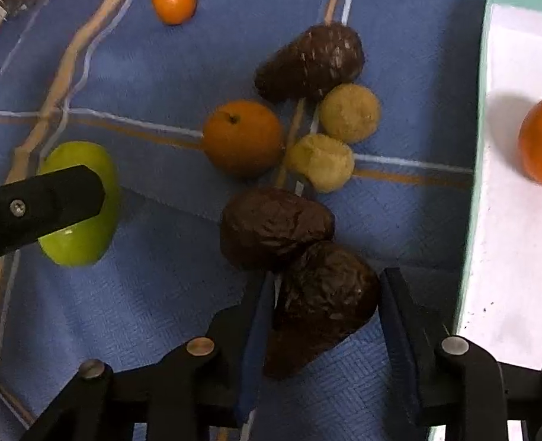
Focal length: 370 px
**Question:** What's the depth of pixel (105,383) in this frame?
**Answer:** Estimated at 2.8 inches.

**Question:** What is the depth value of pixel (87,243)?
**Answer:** Roughly 4.9 inches.

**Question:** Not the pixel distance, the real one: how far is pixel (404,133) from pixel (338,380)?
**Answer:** The distance is about 4.3 inches.

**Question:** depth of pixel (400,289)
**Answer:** Approximately 3.9 inches.

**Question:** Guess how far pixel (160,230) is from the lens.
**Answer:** Around 6.9 inches.

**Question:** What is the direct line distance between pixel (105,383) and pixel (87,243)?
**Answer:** They're about 2.7 inches apart.

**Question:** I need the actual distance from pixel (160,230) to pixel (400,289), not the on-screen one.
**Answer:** Estimated: 4.8 inches.

